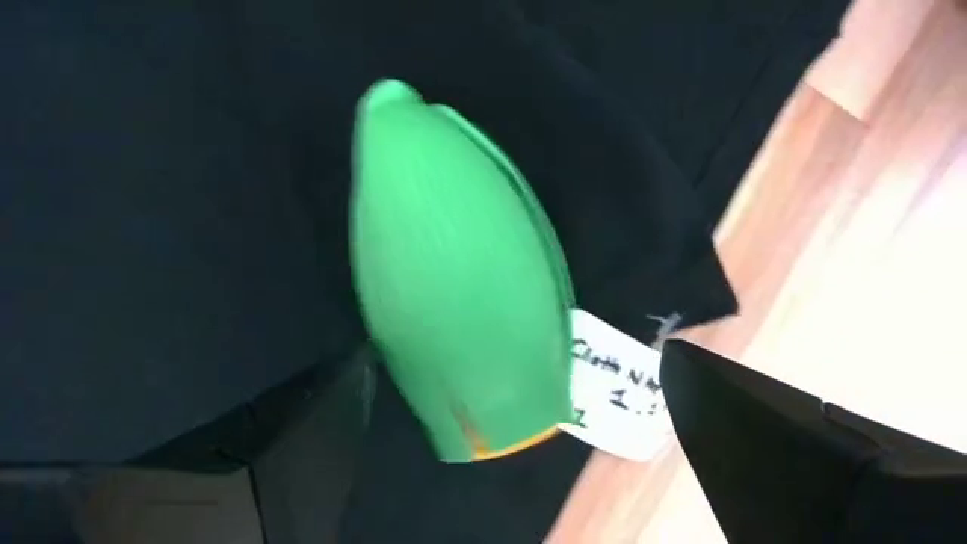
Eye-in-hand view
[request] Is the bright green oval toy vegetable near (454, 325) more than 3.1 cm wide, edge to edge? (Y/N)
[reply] Y
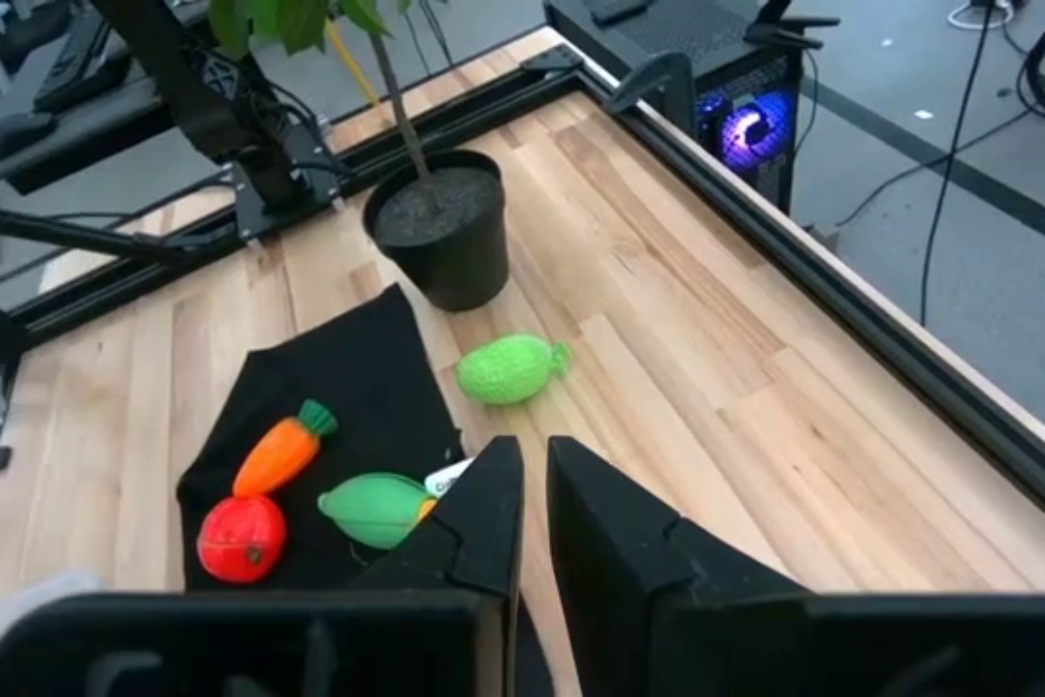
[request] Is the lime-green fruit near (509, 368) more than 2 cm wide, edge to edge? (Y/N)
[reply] Y
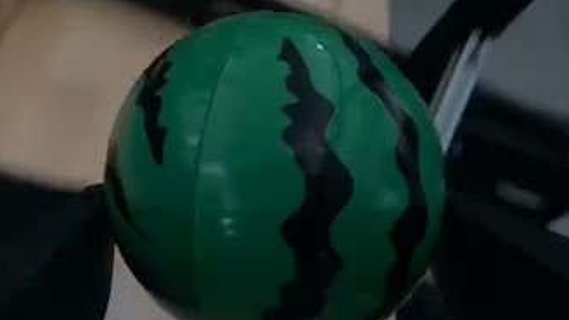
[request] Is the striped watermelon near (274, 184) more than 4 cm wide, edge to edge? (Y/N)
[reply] Y
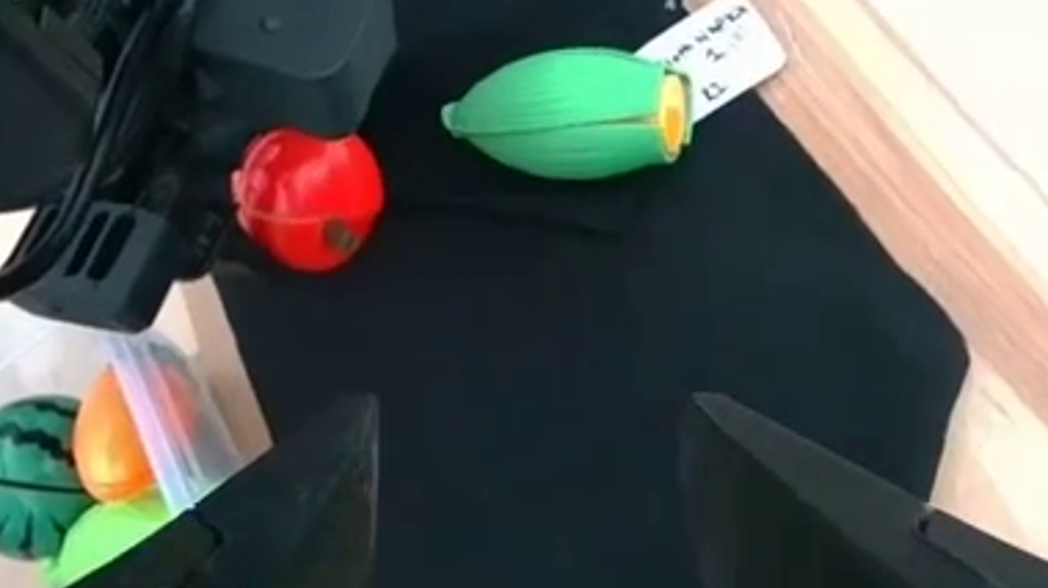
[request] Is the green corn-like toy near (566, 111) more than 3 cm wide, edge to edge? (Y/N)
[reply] Y
